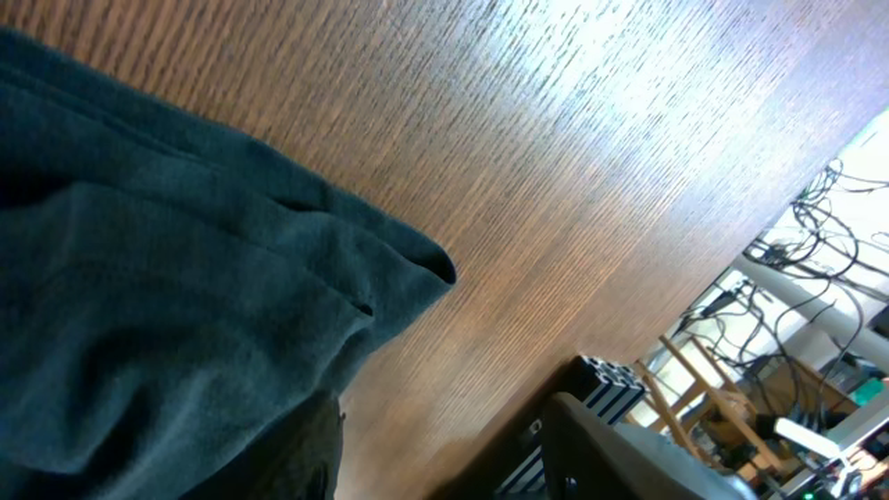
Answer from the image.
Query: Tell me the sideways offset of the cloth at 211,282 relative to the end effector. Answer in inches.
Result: 2.7 to the left
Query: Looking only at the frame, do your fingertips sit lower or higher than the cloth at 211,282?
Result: lower
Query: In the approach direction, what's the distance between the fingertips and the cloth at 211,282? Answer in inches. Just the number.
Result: 1.8
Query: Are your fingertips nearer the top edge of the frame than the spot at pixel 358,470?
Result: yes
